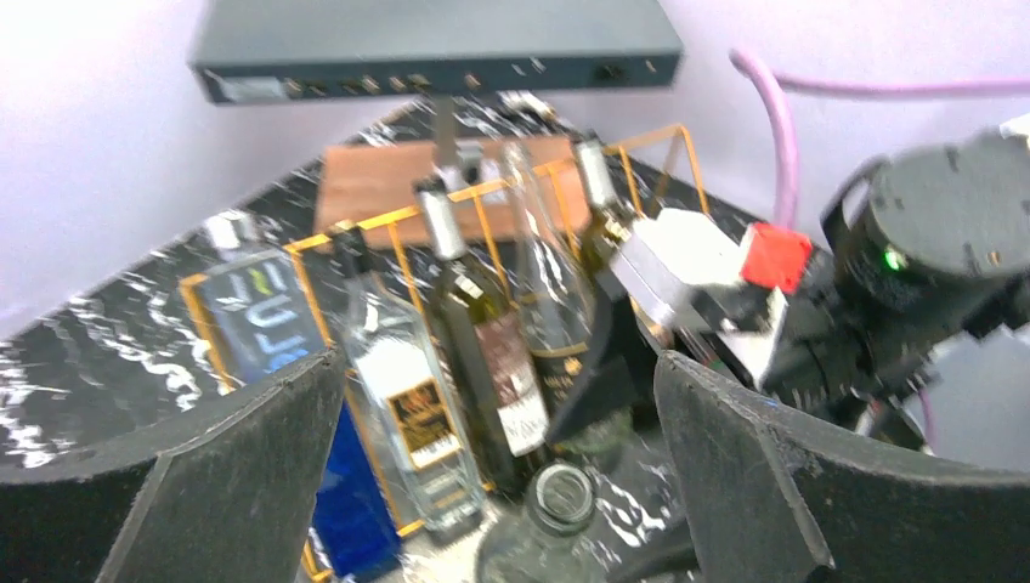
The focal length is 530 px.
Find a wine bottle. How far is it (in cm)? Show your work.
Pixel: (474, 318)
Edge pixels: (445, 348), (518, 324)
Apparent span = sqrt((518 - 445)^2 + (348 - 324)^2) = 77 px
Actual span: about 6.8 cm
Depth = focal length * actual span / apparent span = 530 * 6.8 / 77 = 46.8 cm
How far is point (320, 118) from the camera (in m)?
0.809
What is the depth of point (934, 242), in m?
0.188
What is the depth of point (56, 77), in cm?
53.1
